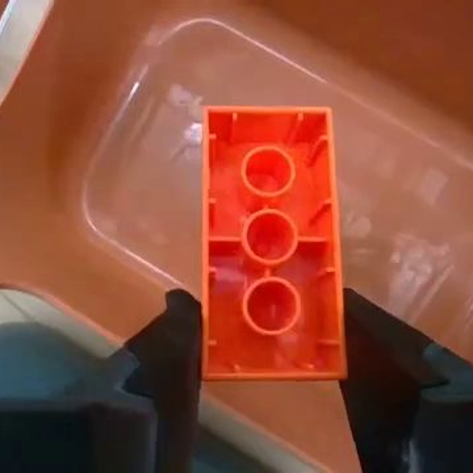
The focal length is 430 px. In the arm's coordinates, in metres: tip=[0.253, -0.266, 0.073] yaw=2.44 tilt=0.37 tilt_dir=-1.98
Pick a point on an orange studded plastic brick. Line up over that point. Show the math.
Orange studded plastic brick: pixel (270, 241)
Spot straight below the gripper: (261, 314)
Offset right in the image: about 0.002 m
Offset up in the image: about 0.018 m
Image right, in the arm's axes = (cos(yaw), sin(yaw)) = (cos(2.44), sin(2.44)) = (-0.764, 0.645)
Image up, in the arm's axes = (-sin(yaw), cos(yaw)) = (-0.645, -0.764)
Move = offset right * image right + offset up * image up = 0.002 * (-0.764, 0.645) + 0.018 * (-0.645, -0.764) = (-0.013, -0.012) m
Goal = tip + move = (0.253, -0.266) + (-0.013, -0.012) = (0.240, -0.278) m
Distance to move = sqrt((-0.013)^2 + (-0.012)^2) = 0.018 m
Lined up before moving (within 0.02 m)? 0.018 < 0.02, so yes
